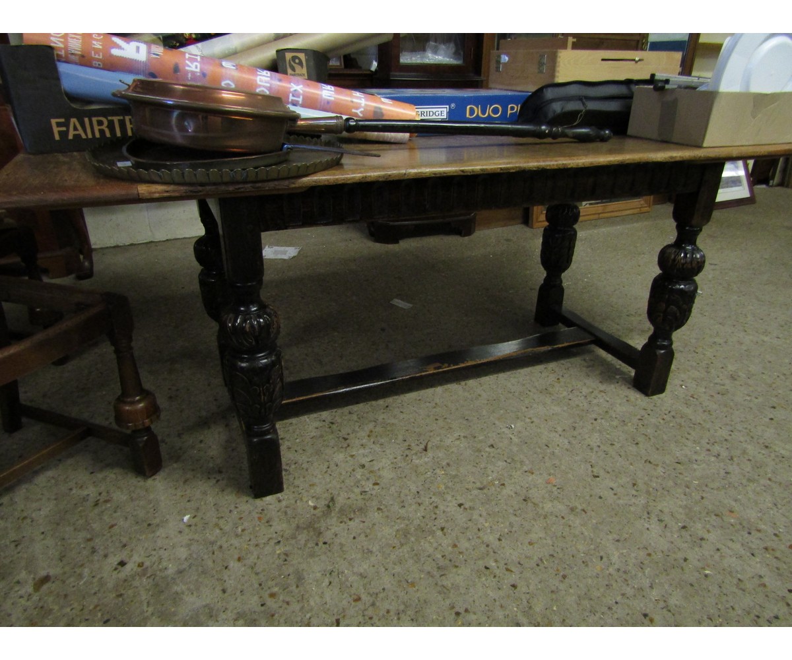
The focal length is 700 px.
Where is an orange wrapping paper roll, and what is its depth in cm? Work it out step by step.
Pixel: (215, 74)
Opposite edges: (25, 35), (415, 115)
Span in pixels = sqrt((415 - 25)**2 + (115 - 35)**2) = 398 px
Actual span ~ 90.5 cm
Distance from the camera = focal length * actual span / span in pixels = 700 * 90.5 / 398 = 159.2 cm
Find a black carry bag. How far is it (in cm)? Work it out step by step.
Pixel: (582, 103)
Opposite edges: (520, 109), (652, 83)
Span in pixels = sqrt((652 - 520)**2 + (109 - 83)**2) = 135 px
Actual span ~ 36.0 cm
Distance from the camera = focal length * actual span / span in pixels = 700 * 36.0 / 135 = 186.7 cm
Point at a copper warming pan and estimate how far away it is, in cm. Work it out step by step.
Pixel: (274, 118)
Opposite edges: (116, 94), (607, 138)
Span in pixels = sqrt((607 - 116)**2 + (138 - 94)**2) = 493 px
Actual span ~ 88.7 cm
Distance from the camera = focal length * actual span / span in pixels = 700 * 88.7 / 493 = 125.9 cm
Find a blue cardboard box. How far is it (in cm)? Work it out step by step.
Pixel: (460, 103)
Opposite edges: (360, 90), (519, 107)
Span in pixels = sqrt((519 - 360)**2 + (107 - 90)**2) = 160 px
Actual span ~ 42.6 cm
Distance from the camera = focal length * actual span / span in pixels = 700 * 42.6 / 160 = 186.4 cm
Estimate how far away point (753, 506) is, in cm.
159.6
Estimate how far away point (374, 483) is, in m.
1.655
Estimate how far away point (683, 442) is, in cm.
179.0
